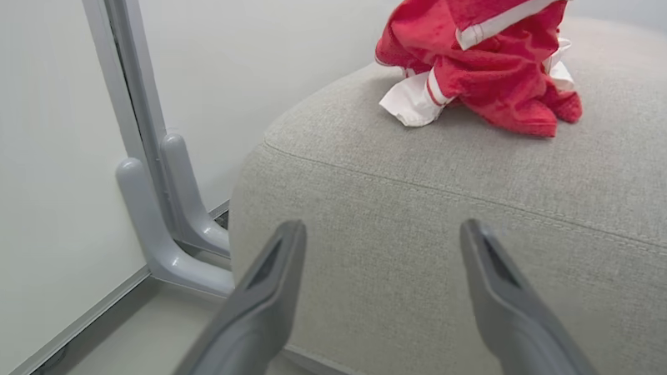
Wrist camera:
1. Where along the depth axis is the spot at pixel <54, 174>, counting from the camera, in m?
Approximately 0.490 metres.
2. So how far is the spot at pixel <173, 193> from the spot at pixel <336, 262>, in m?
Estimated: 0.394 metres.
3. Distance of the spot at pixel <634, 127> from the lens, in m?
Estimated at 0.320 metres.
4. What distance separates the spot at pixel <157, 176> from the spot at pixel <634, 127>, in m?
It's about 0.600 metres.
5. What distance is the spot at pixel <157, 176> from the camera at, in m?
0.630 metres from the camera.
6. Tell me the distance from the viewpoint to the spot at pixel <662, 72>. In m, please.
0.448 metres.
7. Is the spot at pixel <336, 262> at a shallower depth than the spot at pixel <107, 25>? Yes or no?
Yes.
